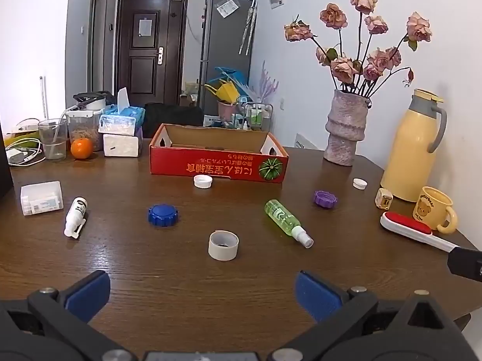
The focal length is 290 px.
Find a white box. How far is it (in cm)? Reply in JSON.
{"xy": [39, 198], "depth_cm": 48.2}
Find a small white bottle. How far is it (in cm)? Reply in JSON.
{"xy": [75, 221], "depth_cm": 45.4}
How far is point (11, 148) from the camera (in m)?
0.74
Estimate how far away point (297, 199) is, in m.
0.64
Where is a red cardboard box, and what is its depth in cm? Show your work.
Location: (236, 154)
Edges: (149, 148), (288, 158)
Span in the image = sqrt((288 - 149)^2 + (158 - 148)^2) = 139 px
Actual span ≈ 32.4 cm
Distance from the camera = focal length * actual span / span in the image = 290 * 32.4 / 139 = 67.6 cm
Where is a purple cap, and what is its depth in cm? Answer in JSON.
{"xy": [322, 198], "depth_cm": 61.0}
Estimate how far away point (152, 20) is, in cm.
416.7
